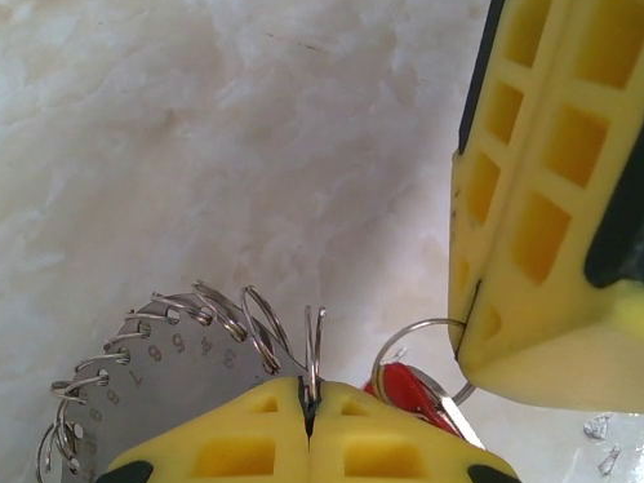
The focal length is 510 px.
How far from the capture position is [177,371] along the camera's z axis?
0.123 meters

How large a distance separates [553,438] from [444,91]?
15.5 cm

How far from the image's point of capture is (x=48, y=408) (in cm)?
18.6

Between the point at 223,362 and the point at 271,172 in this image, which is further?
the point at 271,172

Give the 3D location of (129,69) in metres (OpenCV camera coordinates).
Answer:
(-0.101, -0.090, 0.259)

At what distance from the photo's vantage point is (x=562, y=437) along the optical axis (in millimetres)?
174

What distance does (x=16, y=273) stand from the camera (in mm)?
211

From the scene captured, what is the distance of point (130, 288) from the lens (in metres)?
0.205

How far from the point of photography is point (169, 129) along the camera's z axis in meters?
0.240

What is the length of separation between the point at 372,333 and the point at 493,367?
123mm

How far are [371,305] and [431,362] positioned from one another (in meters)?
0.030

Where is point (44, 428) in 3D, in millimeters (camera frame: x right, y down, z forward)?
(-101, 68, 183)

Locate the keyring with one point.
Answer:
(181, 369)

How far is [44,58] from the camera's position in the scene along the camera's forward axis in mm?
266

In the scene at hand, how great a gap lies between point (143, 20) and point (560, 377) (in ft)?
0.929

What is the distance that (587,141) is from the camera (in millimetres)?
58

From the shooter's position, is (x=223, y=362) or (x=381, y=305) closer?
(x=223, y=362)

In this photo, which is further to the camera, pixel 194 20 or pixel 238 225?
pixel 194 20
